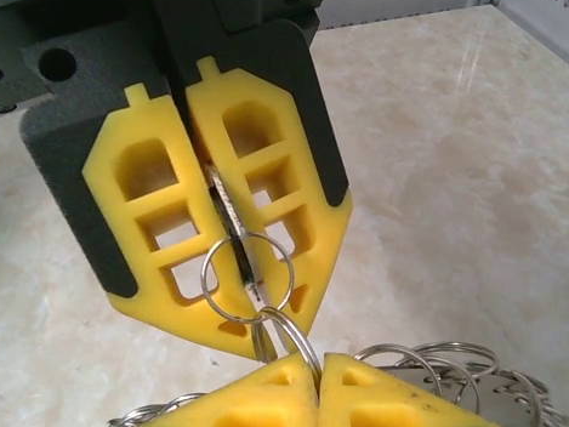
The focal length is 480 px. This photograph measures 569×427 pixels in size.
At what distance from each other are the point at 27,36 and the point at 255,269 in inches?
2.44

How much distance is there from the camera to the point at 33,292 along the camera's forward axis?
0.40m

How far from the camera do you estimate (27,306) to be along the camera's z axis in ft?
1.28

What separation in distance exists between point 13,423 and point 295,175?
32.9 centimetres

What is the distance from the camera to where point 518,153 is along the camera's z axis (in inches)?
19.39

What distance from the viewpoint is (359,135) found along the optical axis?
1.702 feet

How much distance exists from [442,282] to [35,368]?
12.47 inches

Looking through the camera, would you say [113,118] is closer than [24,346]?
Yes

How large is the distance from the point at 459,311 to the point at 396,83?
1.047 ft

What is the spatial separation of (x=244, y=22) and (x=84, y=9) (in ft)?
0.10

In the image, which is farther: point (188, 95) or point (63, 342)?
point (63, 342)

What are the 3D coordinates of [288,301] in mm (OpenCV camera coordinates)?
(1, 19, 103)

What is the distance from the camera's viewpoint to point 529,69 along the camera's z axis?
23.54 inches

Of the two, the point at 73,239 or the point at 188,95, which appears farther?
the point at 73,239

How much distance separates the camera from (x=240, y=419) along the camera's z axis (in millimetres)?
72

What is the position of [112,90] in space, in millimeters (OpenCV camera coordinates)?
(-31, -22, 88)

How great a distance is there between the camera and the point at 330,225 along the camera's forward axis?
0.10m

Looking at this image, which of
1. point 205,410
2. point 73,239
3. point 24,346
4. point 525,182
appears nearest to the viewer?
point 205,410

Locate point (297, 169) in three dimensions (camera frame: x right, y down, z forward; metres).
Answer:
(0.003, -0.009, 0.099)

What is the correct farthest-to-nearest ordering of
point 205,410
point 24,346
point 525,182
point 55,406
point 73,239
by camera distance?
point 525,182, point 73,239, point 24,346, point 55,406, point 205,410

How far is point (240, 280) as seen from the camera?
10.1 cm

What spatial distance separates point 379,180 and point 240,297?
0.39 m

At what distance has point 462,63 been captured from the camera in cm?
61.0
